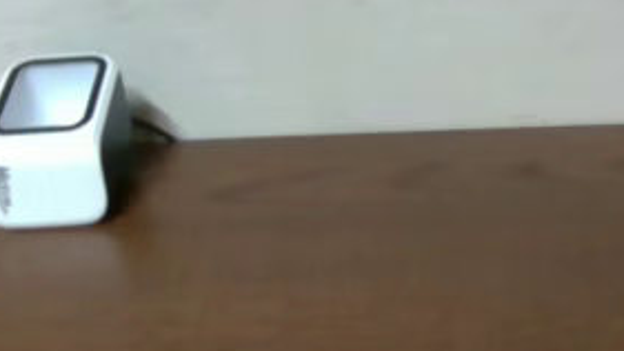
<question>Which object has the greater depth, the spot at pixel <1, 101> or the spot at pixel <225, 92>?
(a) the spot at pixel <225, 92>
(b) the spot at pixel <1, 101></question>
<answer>(a)</answer>
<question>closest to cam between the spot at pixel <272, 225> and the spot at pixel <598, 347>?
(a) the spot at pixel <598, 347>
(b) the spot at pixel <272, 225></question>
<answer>(a)</answer>
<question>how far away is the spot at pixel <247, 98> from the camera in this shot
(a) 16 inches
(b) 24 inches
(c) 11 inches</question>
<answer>(b)</answer>
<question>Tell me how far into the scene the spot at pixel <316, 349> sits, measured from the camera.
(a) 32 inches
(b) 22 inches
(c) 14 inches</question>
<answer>(c)</answer>
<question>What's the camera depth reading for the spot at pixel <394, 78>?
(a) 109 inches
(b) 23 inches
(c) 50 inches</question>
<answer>(b)</answer>
